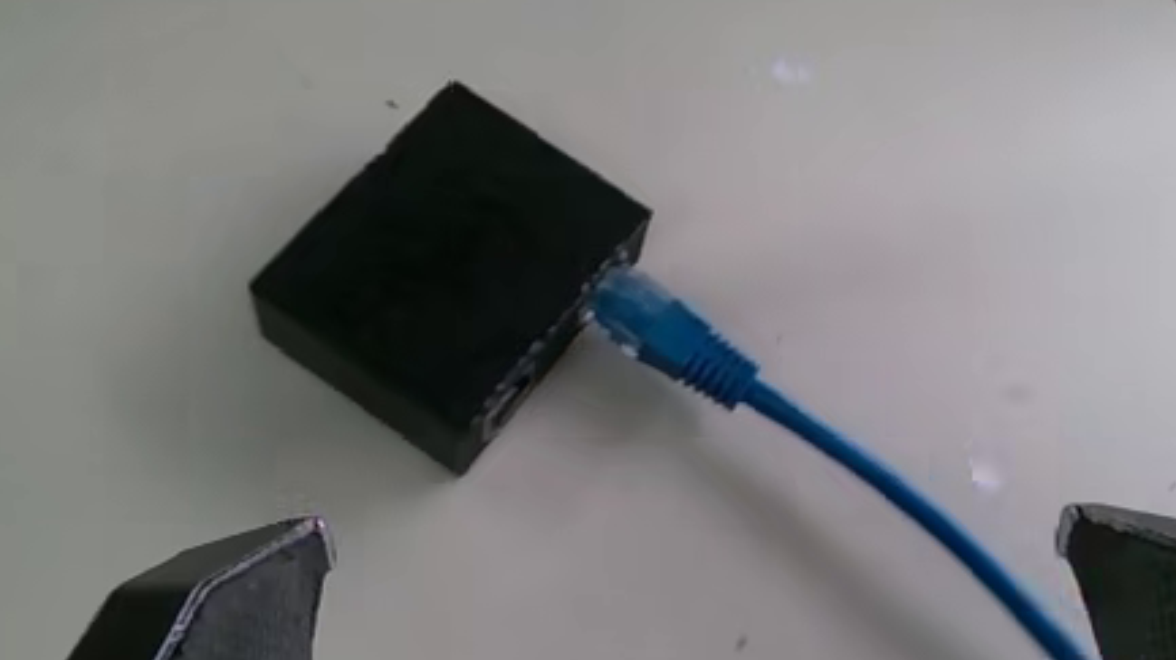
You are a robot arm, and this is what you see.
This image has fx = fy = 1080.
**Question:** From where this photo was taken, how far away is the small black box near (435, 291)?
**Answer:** 17.6 cm.

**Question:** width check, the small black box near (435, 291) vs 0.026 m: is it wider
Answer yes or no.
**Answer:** Yes

